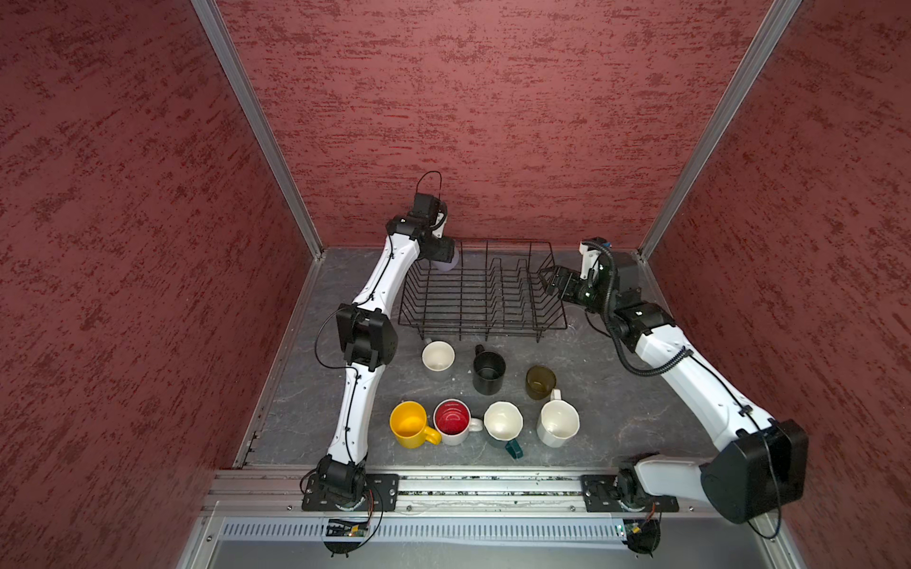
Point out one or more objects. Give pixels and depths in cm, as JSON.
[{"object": "white mug green handle", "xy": [504, 420], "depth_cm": 82.5}, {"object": "black mug", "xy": [488, 367], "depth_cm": 91.3}, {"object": "white mug grey outside", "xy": [436, 355], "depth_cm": 90.9}, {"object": "yellow mug", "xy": [408, 420], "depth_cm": 84.0}, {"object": "white mug red inside", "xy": [453, 419], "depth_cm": 85.6}]
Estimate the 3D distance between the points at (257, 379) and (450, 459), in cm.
56.1
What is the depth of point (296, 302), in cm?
114.7
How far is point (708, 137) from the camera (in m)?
0.925
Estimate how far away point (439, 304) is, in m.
1.080
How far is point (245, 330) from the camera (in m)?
0.867
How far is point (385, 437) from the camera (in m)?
0.830
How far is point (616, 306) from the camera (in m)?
0.607
